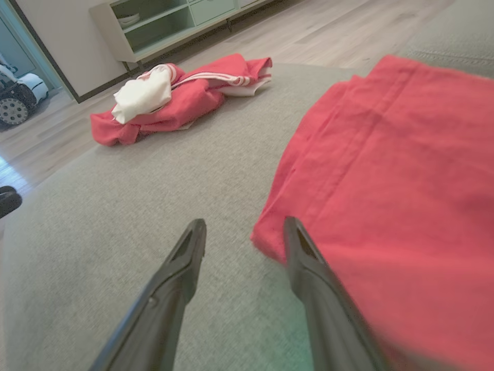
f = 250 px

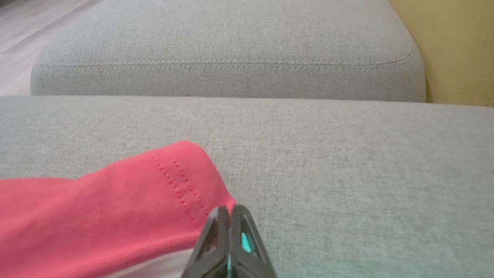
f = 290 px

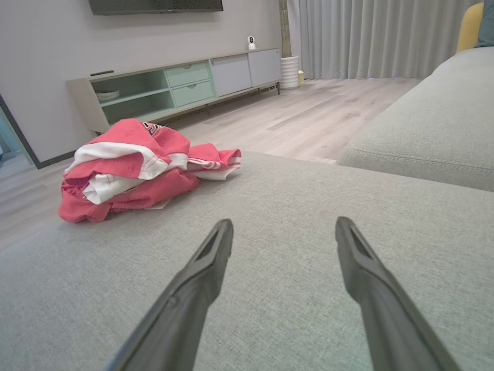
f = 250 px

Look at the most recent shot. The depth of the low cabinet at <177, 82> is 219cm.
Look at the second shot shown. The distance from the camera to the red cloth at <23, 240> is 9cm.
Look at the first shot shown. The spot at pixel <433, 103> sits 12cm from the camera.
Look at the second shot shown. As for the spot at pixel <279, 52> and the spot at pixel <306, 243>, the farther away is the spot at pixel <279, 52>.
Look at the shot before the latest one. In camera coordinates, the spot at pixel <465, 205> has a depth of 12cm.
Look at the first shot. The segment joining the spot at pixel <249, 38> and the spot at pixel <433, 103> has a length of 220cm.
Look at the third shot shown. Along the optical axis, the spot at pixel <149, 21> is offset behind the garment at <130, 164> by 191cm.
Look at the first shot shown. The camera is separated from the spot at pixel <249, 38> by 203cm.
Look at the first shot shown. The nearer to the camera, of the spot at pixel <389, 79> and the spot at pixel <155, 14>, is the spot at pixel <389, 79>.
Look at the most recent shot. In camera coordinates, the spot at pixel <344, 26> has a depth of 326cm.
